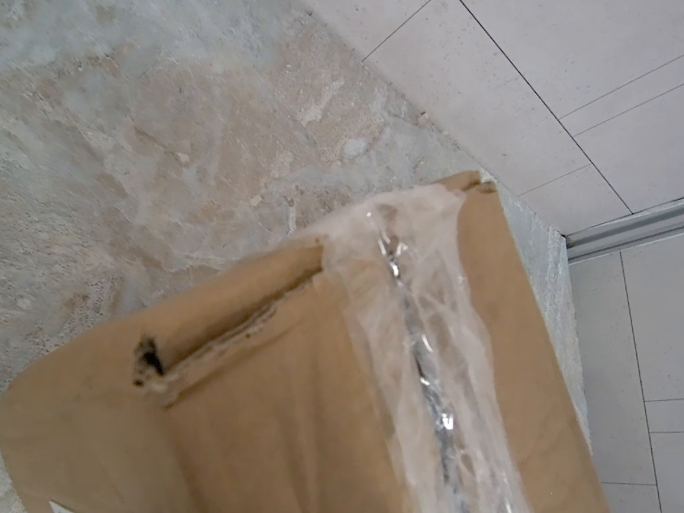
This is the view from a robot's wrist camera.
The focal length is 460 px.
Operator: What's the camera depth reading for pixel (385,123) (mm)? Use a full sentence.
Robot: The distance between the lens and pixel (385,123) is 447 mm.
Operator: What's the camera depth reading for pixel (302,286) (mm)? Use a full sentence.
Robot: The distance between the lens and pixel (302,286) is 82 mm.
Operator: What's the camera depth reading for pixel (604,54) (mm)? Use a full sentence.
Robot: The distance between the lens and pixel (604,54) is 505 mm.
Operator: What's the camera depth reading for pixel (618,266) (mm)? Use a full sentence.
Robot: The distance between the lens and pixel (618,266) is 743 mm.
